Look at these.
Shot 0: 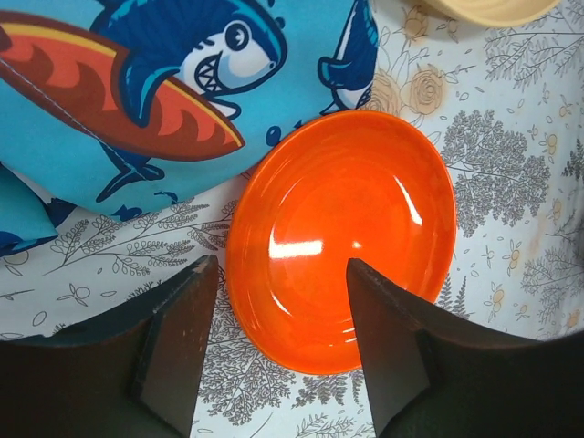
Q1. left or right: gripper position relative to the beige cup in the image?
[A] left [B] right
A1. A

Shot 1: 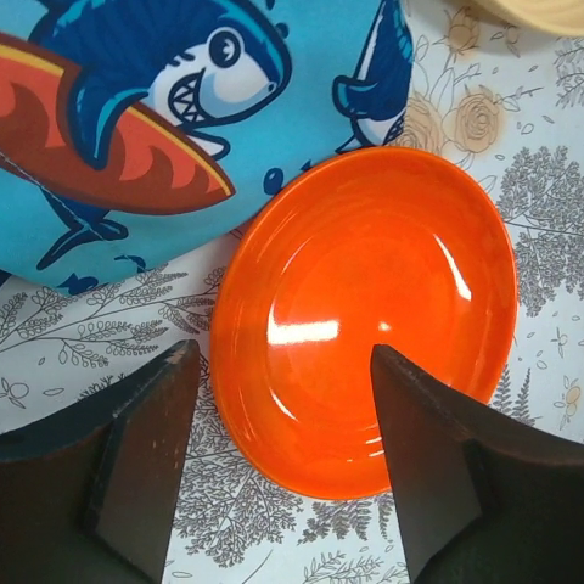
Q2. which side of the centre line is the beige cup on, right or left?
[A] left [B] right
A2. B

